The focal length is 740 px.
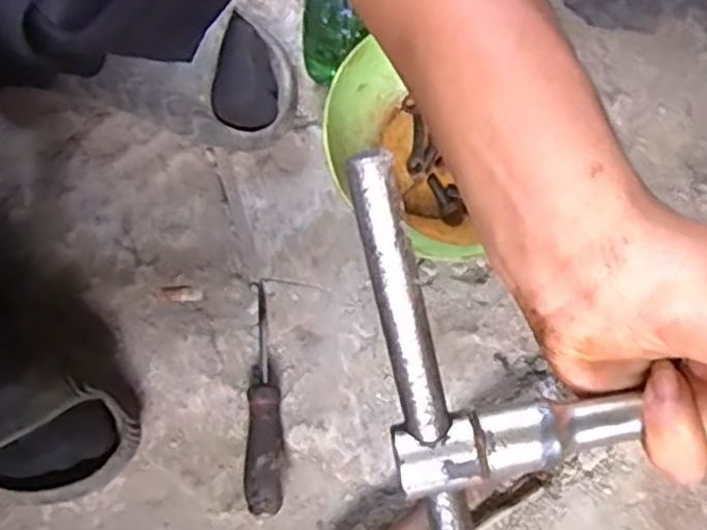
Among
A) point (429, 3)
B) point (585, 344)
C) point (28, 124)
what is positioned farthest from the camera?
point (28, 124)

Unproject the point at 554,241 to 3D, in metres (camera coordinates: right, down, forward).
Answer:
(0.064, -0.008, 0.232)

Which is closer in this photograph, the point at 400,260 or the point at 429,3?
the point at 400,260

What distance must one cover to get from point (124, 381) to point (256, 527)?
0.511 feet

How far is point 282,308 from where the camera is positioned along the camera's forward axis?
611 mm

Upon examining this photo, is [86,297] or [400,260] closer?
[400,260]

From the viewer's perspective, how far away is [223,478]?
0.590 m

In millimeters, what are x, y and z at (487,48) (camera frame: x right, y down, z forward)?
(48, -77, 258)

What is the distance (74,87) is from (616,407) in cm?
52.6

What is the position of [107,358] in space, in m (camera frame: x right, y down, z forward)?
(-0.196, 0.075, 0.612)

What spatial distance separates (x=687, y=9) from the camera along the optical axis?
0.558m

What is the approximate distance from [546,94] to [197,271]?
1.391 feet

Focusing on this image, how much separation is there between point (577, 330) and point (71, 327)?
0.471 meters

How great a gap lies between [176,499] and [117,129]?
30.1 cm

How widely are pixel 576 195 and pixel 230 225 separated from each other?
0.436m

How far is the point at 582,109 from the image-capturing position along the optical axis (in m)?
0.241

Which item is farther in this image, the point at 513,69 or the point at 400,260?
the point at 513,69

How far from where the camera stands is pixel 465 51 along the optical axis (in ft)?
0.858

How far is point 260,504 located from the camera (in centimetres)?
56.0

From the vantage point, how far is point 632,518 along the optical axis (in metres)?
0.586

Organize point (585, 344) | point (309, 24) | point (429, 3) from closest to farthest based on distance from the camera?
point (585, 344)
point (429, 3)
point (309, 24)

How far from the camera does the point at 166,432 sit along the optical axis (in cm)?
60.1

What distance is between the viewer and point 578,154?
23.2 cm
